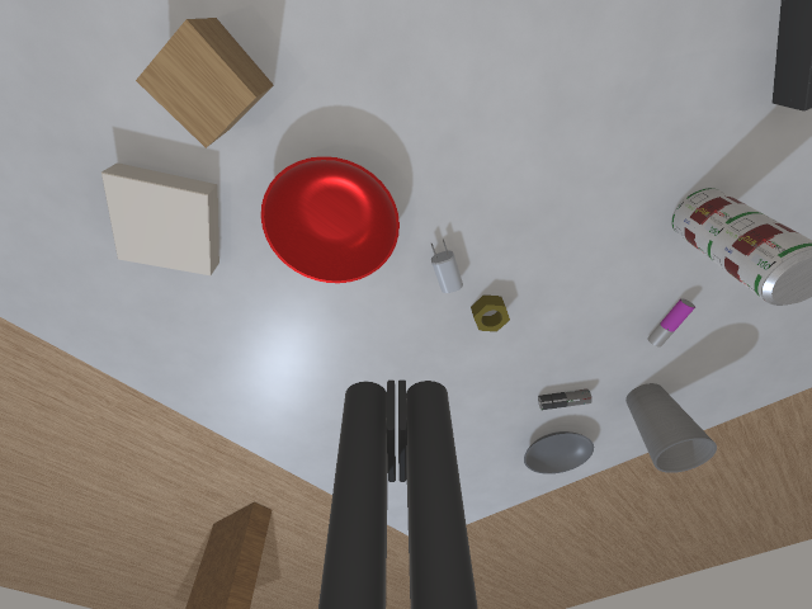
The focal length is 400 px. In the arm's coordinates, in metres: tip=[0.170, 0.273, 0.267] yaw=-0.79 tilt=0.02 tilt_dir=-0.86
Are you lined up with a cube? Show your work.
Cube: at (204, 79)
Where the gripper would land: (388, 132)
Gap right in the picture ≈ -0.128 m
Gap up in the picture ≈ 0.049 m
Picture right, in the arm's axes = (cos(yaw), sin(yaw)) = (cos(-0.79), sin(-0.79)) = (0.704, -0.710)
Picture up, in the arm's axes = (-sin(yaw), cos(yaw)) = (0.710, 0.704)
Move = gap right × picture right + gap up × picture up = -0.128 × (0.704, -0.710) + 0.049 × (0.710, 0.704) = (-0.055, 0.125) m
New position = tip + move = (0.170, 0.273) + (-0.055, 0.125) = (0.115, 0.398) m
Length of the move = √((-0.055)² + 0.125²) = 0.137 m
Lined up (within 0.02 m)? 0.137 ≥ 0.02, so no
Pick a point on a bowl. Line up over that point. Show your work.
Bowl: at (330, 220)
Where the gripper would land: (388, 132)
Gap right in the picture ≈ -0.060 m
Gap up in the picture ≈ -0.082 m
Picture right, in the arm's axes = (cos(yaw), sin(yaw)) = (cos(-0.79), sin(-0.79)) = (0.704, -0.710)
Picture up, in the arm's axes = (-sin(yaw), cos(yaw)) = (0.710, 0.704)
Move = gap right × picture right + gap up × picture up = -0.060 × (0.704, -0.710) + (-0.082) × (0.710, 0.704) = (-0.100, -0.015) m
New position = tip + move = (0.170, 0.273) + (-0.100, -0.015) = (0.070, 0.258) m
Length of the move = √((-0.100)² + (-0.015)²) = 0.101 m
Lined up before the move (within 0.02 m)? 0.101 ≥ 0.02, so no
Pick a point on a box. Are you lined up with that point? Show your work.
Box: at (163, 218)
Where the gripper would land: (388, 132)
Gap right in the picture ≈ -0.210 m
Gap up in the picture ≈ -0.068 m
Picture right, in the arm's axes = (cos(yaw), sin(yaw)) = (cos(-0.79), sin(-0.79)) = (0.704, -0.710)
Picture up, in the arm's axes = (-sin(yaw), cos(yaw)) = (0.710, 0.704)
Move = gap right × picture right + gap up × picture up = -0.210 × (0.704, -0.710) + (-0.068) × (0.710, 0.704) = (-0.196, 0.101) m
New position = tip + move = (0.170, 0.273) + (-0.196, 0.101) = (-0.026, 0.374) m
Length of the move = √((-0.196)² + 0.101²) = 0.220 m
Lined up (within 0.02 m)? 0.220 ≥ 0.02, so no
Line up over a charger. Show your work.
Charger: at (447, 270)
Where the gripper would land: (388, 132)
Gap right in the picture ≈ 0.060 m
Gap up in the picture ≈ -0.133 m
Picture right, in the arm's axes = (cos(yaw), sin(yaw)) = (cos(-0.79), sin(-0.79)) = (0.704, -0.710)
Picture up, in the arm's axes = (-sin(yaw), cos(yaw)) = (0.710, 0.704)
Move = gap right × picture right + gap up × picture up = 0.060 × (0.704, -0.710) + (-0.133) × (0.710, 0.704) = (-0.052, -0.136) m
New position = tip + move = (0.170, 0.273) + (-0.052, -0.136) = (0.118, 0.137) m
Length of the move = √((-0.052)² + (-0.136)²) = 0.146 m
Lined up before the move (within 0.02 m)? 0.146 ≥ 0.02, so no
